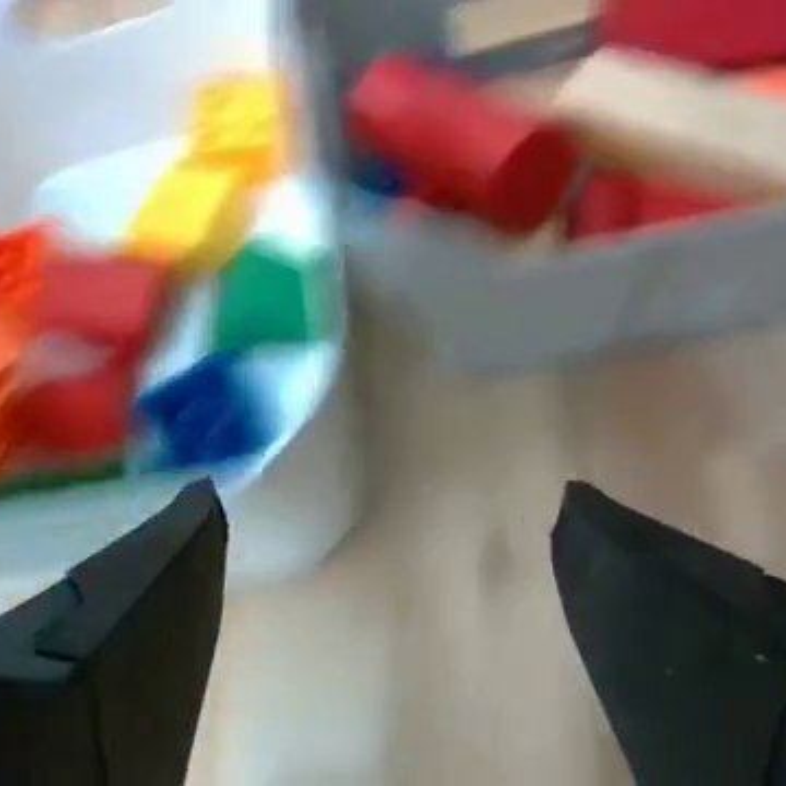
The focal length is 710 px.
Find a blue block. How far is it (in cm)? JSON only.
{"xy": [199, 411], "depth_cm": 19.0}
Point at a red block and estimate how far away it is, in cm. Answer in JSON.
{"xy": [103, 295], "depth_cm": 22.1}
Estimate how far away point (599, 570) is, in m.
0.089
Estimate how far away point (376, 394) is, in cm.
21.4
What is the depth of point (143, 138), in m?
0.275
